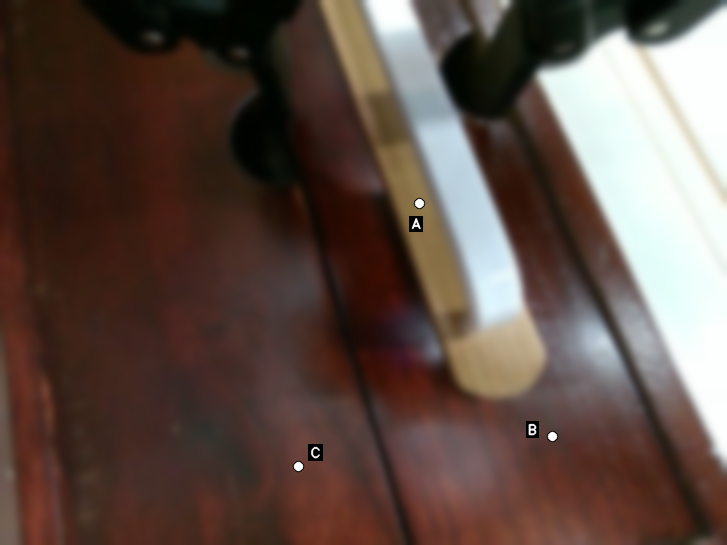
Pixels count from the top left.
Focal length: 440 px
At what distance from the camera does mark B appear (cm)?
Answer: around 13.4 centimetres
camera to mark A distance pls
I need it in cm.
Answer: around 14.7 centimetres
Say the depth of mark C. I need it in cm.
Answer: around 13.4 centimetres
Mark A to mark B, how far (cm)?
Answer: around 8.4 centimetres
